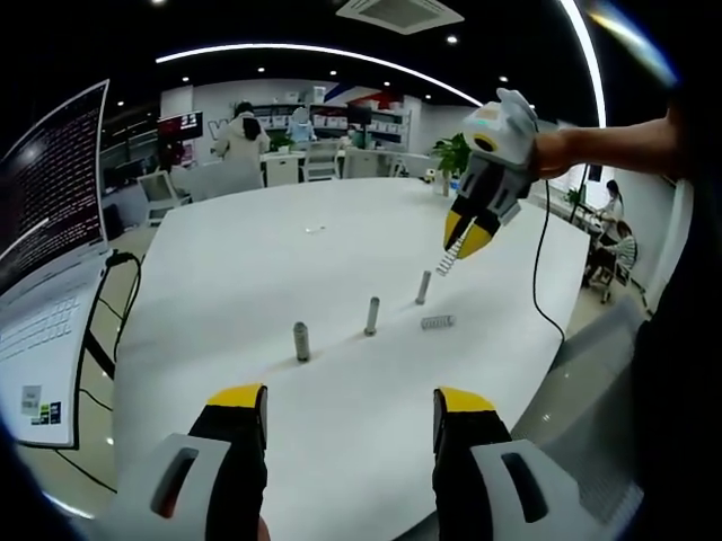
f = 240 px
estimated depth of the spot at pixel x=278, y=247 (cm):
51.7
estimated depth of the spot at pixel x=306, y=231 (cm):
59.8
estimated depth of the spot at pixel x=337, y=303 (cm):
37.1
estimated depth of the spot at pixel x=187, y=154 (cm):
221.2
estimated depth of the spot at pixel x=494, y=325 (cm):
34.3
estimated depth of the spot at pixel x=191, y=231 (cm):
59.1
depth reading for the spot at pixel x=343, y=246 (cm):
53.7
3D dist the spot at pixel x=187, y=154 to the spot at pixel x=494, y=325 (cm):
349.8
